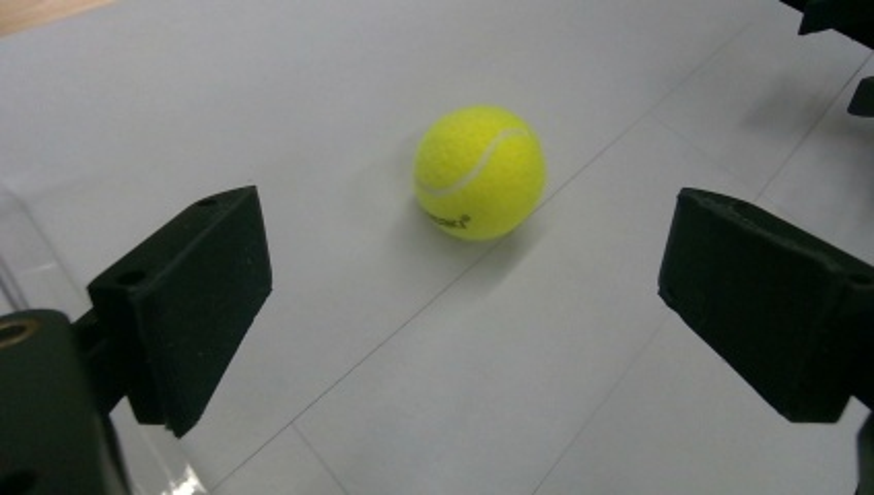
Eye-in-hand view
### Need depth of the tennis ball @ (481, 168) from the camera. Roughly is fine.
It's about 20 centimetres away.

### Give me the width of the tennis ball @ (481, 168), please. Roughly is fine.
The tennis ball @ (481, 168): about 6 centimetres.

